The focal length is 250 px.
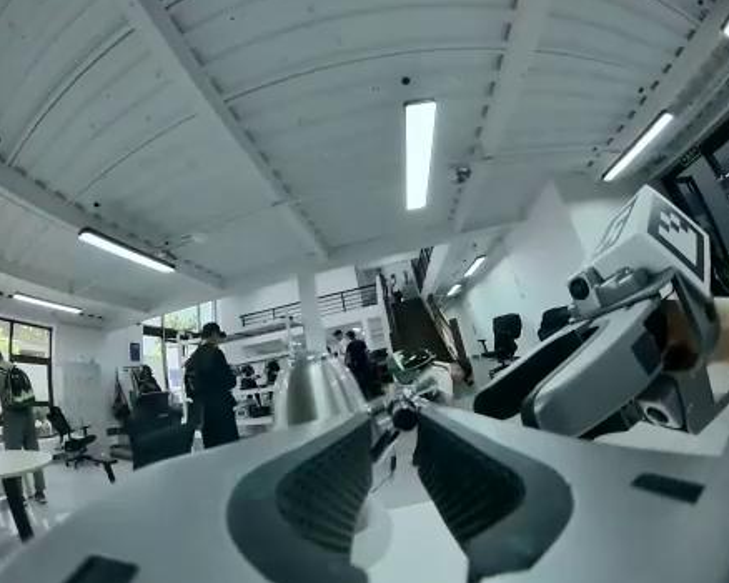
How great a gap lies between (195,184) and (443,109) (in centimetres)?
226.1

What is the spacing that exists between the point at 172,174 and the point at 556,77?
3393 mm

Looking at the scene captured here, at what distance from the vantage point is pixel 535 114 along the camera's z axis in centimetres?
179.3

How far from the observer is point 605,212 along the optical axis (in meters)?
2.48

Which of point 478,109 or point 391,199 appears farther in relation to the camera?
point 391,199

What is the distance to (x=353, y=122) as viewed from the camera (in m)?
1.78

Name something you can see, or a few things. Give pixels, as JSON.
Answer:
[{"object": "joint", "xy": [398, 410]}]

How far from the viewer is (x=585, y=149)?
7.281 ft

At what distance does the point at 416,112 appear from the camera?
4.319 feet

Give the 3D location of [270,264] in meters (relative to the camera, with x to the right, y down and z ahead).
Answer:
(-1.485, -0.428, 3.879)

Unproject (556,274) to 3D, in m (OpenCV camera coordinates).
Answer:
(2.855, -0.257, 3.116)

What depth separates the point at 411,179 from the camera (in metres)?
1.95

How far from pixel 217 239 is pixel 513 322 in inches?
194.84

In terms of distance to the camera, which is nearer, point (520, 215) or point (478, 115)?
point (478, 115)

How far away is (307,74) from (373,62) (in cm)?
44.3

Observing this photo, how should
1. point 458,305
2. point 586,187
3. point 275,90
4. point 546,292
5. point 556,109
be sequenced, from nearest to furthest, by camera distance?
point 275,90, point 556,109, point 586,187, point 546,292, point 458,305

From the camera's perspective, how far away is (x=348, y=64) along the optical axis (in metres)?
1.30

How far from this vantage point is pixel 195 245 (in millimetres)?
2885
